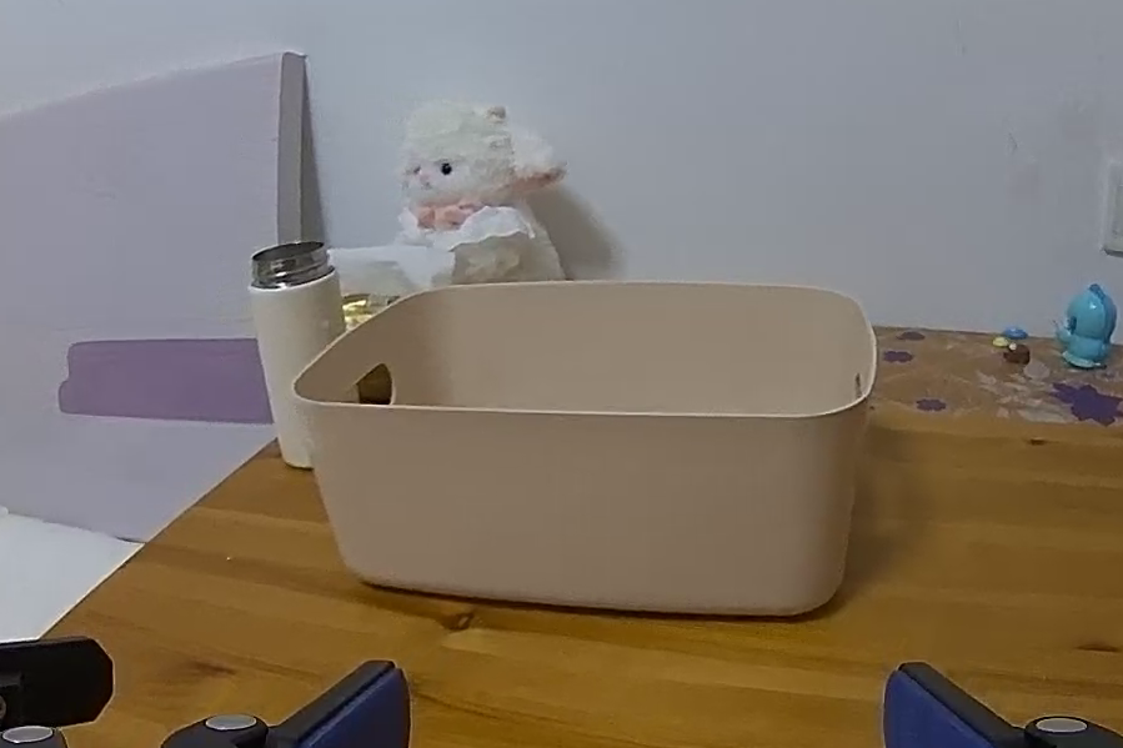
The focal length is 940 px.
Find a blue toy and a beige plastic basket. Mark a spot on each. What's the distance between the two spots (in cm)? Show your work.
Blue toy: pixel (1086, 332), depth ≈ 73.2 cm
Beige plastic basket: pixel (572, 445), depth ≈ 40.9 cm
Gap in the image plane ≈ 41.3 cm
Depth gap = 73.2 − 40.9 = 32.3 cm
Straight-line distance = √(gap in the image plane² + depth gap²) = √(41.3² + 32.3²) = 52.4 cm
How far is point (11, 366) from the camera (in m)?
0.995
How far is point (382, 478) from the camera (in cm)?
44.2
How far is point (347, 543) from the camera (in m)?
0.474
